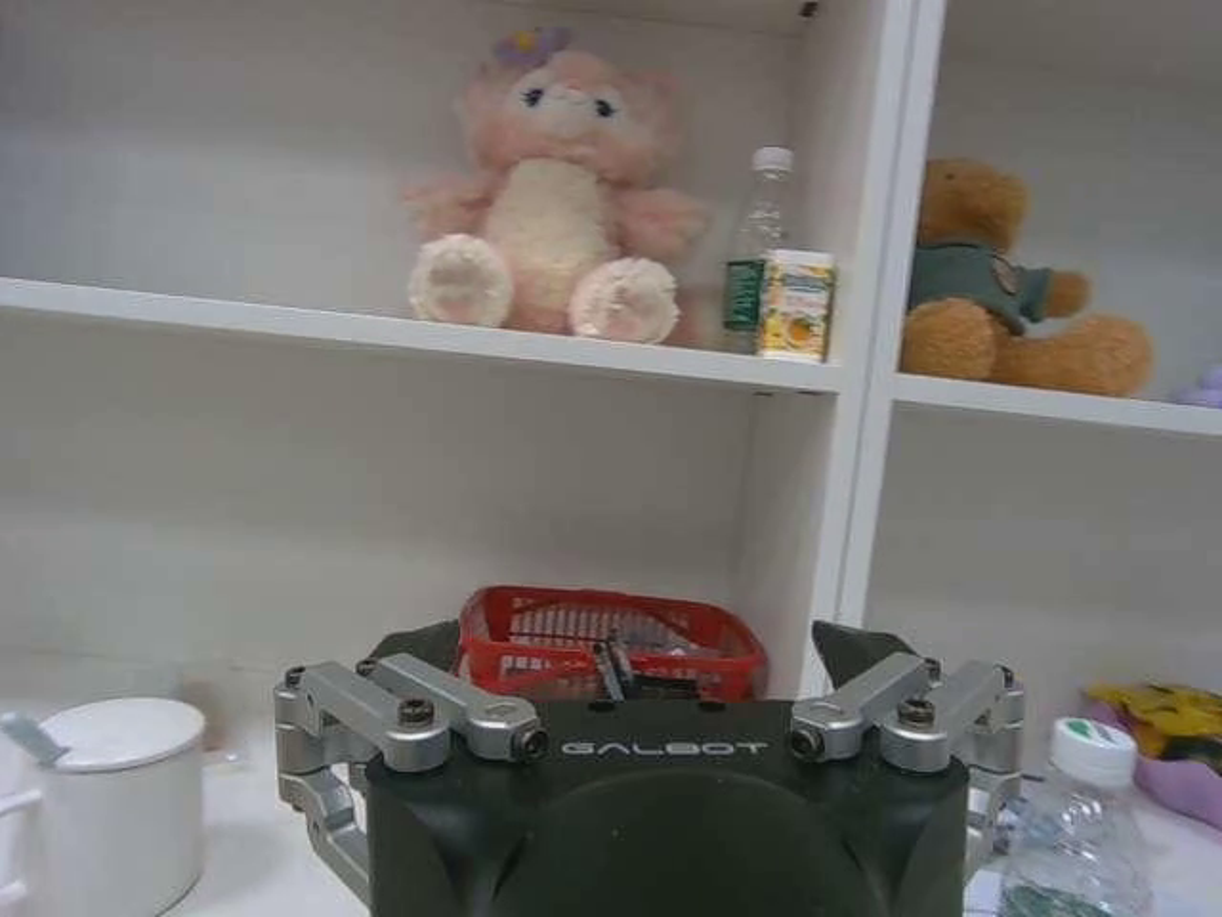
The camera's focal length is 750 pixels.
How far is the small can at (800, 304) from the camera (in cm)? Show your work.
True span ≈ 4.8 cm
Opposite edges: (763, 301), (831, 307)
Span in the image = √((831 - 763)² + (307 - 301)²) = 68 px
Depth = focal length · true span / span in the image = 750 · 4.8 / 68 = 52.9 cm
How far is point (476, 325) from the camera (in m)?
0.514
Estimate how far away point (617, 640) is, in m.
0.547
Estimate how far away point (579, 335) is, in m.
0.530
